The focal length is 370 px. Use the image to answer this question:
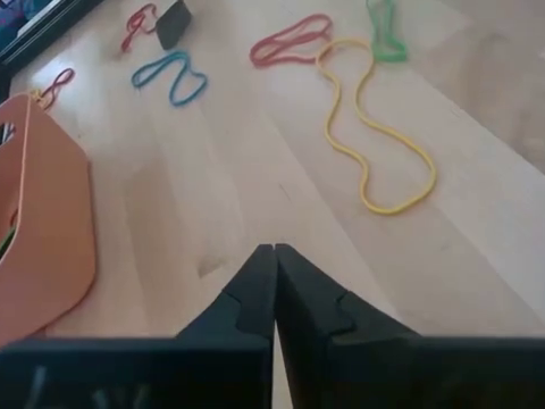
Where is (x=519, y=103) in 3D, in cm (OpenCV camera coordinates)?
(13.0, -5.3, 20.7)

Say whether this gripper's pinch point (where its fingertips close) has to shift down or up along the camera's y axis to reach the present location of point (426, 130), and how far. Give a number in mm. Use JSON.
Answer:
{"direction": "up", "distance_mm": 62}

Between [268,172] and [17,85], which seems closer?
[268,172]

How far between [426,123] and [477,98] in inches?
1.15

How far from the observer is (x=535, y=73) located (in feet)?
0.693

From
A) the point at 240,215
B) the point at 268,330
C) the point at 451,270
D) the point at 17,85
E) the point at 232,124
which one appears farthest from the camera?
the point at 17,85

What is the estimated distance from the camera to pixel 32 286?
226 millimetres

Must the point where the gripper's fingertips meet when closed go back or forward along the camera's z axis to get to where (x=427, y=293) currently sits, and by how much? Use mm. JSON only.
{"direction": "forward", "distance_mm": 71}

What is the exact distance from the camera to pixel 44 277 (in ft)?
0.759

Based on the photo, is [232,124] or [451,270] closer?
[451,270]

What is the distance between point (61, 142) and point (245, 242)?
204mm

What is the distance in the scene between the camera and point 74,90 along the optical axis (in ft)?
1.491

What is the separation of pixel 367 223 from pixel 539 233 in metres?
0.075

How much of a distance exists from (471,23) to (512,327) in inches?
7.38

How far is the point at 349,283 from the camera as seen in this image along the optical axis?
0.648ft

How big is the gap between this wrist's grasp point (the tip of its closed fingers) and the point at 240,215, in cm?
14.1

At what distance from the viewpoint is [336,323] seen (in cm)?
6.5

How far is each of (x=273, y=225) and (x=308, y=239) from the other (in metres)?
0.026

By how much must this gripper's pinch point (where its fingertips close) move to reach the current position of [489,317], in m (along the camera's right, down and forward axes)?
(0.092, 0.029, 0.056)

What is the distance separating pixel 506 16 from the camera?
236mm

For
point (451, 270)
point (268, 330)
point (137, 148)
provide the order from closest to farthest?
point (268, 330)
point (451, 270)
point (137, 148)

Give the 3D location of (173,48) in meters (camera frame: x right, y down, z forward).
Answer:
(-0.108, -0.170, 0.394)

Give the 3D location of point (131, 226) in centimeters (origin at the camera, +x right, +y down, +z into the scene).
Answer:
(-11.3, 1.8, 28.8)

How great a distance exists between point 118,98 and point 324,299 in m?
0.392

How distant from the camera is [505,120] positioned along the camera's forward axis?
0.673ft

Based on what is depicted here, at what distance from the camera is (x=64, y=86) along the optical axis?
47.3cm

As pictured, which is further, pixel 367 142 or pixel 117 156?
pixel 117 156
